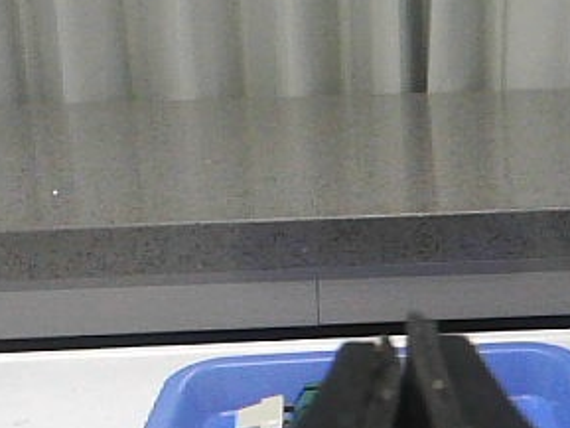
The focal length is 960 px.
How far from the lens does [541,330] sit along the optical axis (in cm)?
73.2

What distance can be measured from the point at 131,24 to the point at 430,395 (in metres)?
1.244

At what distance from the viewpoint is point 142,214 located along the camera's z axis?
762 mm

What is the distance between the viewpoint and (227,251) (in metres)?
0.735

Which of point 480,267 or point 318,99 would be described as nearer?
point 480,267

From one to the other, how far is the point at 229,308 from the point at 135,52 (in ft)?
2.100

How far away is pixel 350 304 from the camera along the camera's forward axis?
747 millimetres

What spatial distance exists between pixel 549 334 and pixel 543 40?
608 mm

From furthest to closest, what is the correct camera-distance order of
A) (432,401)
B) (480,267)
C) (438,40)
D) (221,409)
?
(438,40), (480,267), (221,409), (432,401)

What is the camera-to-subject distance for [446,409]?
9.4 centimetres

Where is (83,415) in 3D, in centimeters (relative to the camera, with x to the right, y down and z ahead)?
(-12.8, 13.0, 65.5)

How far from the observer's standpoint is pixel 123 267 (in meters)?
0.745

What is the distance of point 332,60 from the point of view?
1268 millimetres

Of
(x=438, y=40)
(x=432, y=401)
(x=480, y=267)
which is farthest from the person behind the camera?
(x=438, y=40)

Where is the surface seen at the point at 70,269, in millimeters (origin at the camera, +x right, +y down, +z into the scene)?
(-158, 40, 748)

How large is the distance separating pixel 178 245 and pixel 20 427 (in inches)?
6.55

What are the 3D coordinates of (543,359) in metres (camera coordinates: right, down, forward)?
(0.166, 0.094, 0.612)

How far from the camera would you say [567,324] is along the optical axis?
735 millimetres

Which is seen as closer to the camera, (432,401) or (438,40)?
(432,401)

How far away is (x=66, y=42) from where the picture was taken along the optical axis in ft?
4.163

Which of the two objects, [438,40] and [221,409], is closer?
[221,409]

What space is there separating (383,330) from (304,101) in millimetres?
522

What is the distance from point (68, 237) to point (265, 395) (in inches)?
8.11
